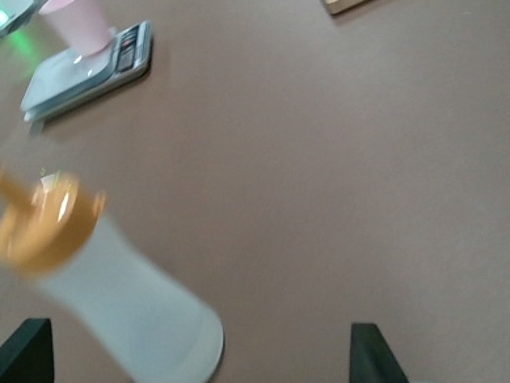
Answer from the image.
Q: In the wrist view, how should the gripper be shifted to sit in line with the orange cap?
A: Move 8.3 cm left and 1.2 cm up to align with the orange cap.
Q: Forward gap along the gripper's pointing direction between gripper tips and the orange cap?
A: 8.9 cm in the pointing direction.
